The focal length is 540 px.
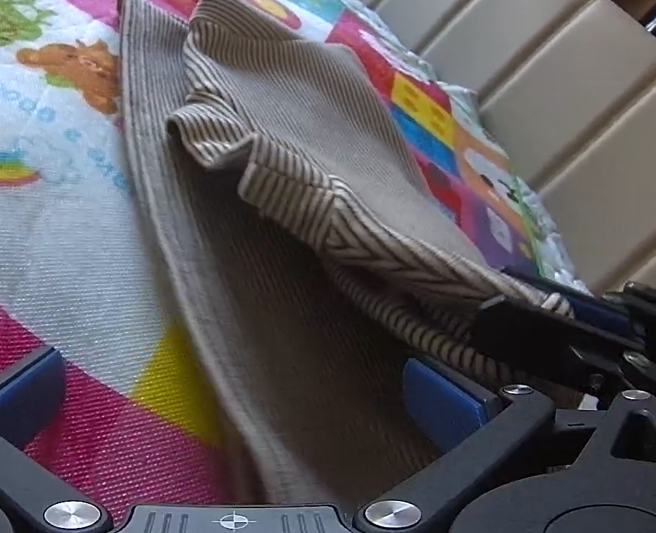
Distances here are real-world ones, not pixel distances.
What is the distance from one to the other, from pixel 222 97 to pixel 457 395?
17.7 centimetres

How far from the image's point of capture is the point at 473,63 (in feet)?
2.850

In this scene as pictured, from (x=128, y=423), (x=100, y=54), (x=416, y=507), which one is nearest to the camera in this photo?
(x=416, y=507)

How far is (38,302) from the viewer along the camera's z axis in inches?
5.75

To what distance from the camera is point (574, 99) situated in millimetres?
735

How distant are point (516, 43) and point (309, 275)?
78.4cm

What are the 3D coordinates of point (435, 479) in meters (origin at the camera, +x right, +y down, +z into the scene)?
(0.016, 0.031, 0.074)

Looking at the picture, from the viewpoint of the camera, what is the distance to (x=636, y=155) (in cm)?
65.7

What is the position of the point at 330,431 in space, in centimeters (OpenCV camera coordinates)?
(0.2, 5.1, 16.3)

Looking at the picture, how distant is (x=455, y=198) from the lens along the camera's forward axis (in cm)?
47.5

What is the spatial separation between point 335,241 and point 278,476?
74 mm

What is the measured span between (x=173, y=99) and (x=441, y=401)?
19.1 cm

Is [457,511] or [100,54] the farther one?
[100,54]

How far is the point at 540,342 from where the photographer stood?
0.161 metres

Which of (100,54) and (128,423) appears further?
(100,54)

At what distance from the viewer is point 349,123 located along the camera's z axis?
0.974 feet

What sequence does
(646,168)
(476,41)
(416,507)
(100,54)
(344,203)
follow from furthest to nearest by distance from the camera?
(476,41), (646,168), (100,54), (344,203), (416,507)

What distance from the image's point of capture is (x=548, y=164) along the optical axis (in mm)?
751

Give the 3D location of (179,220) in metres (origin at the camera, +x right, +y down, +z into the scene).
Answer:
(-0.054, -0.017, 0.194)

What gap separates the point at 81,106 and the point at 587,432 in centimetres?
22.3

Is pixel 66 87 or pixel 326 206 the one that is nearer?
pixel 326 206

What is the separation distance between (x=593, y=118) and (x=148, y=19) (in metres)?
0.665

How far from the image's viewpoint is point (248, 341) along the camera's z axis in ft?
0.576
